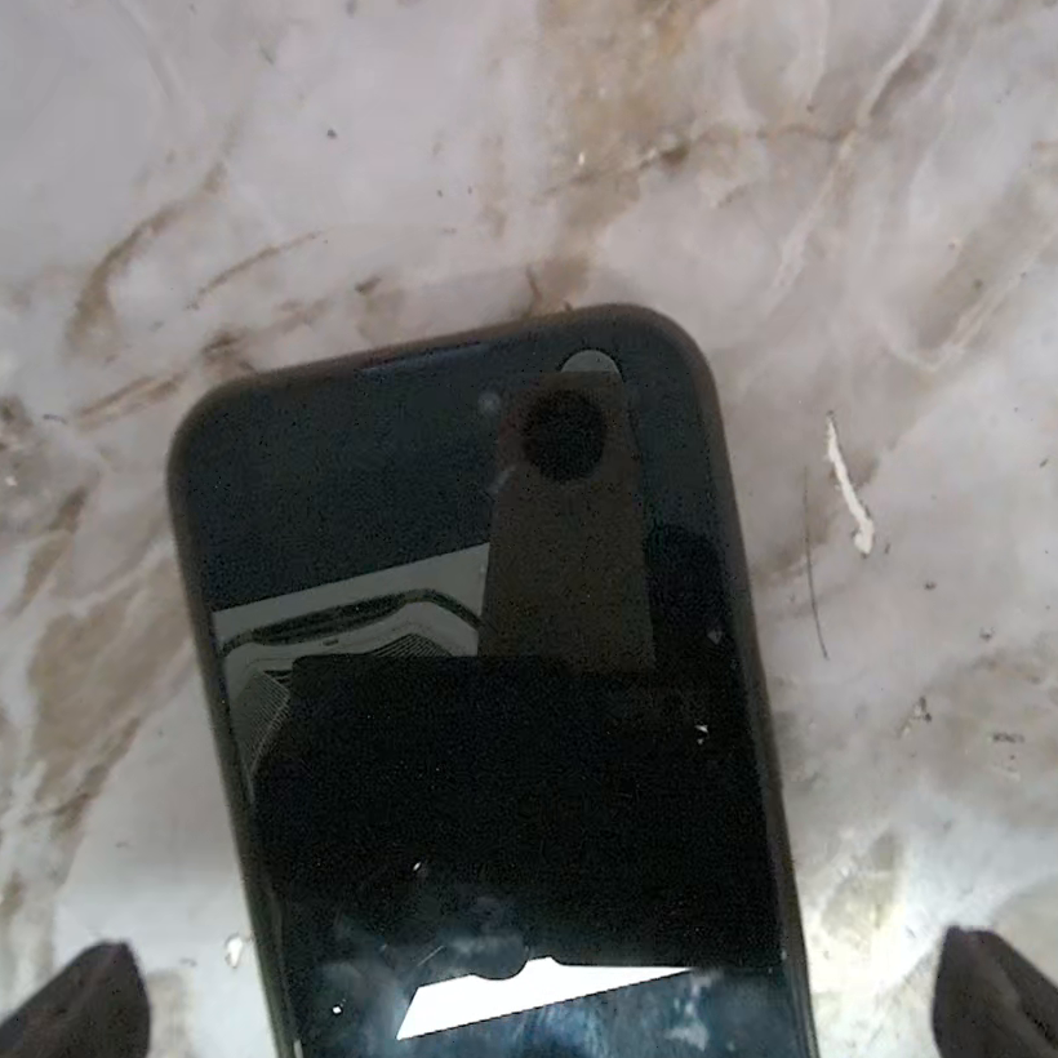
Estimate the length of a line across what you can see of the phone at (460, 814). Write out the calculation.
Actual size ≈ 7.4 cm
Opposite edges: (239, 853), (772, 761)
Size in the image = √((772 - 239)² + (853 - 761)²) = 541 px
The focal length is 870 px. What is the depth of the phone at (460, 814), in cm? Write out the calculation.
Distance = focal length · actual size / size in the image = 870 · 7.4 / 541 = 11.9 cm
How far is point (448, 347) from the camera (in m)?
0.114
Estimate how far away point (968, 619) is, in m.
0.126
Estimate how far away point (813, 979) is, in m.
0.130
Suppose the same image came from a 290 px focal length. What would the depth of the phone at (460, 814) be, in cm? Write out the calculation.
Distance = focal length · actual size / size in the image = 290 · 7.4 / 541 = 4.0 cm
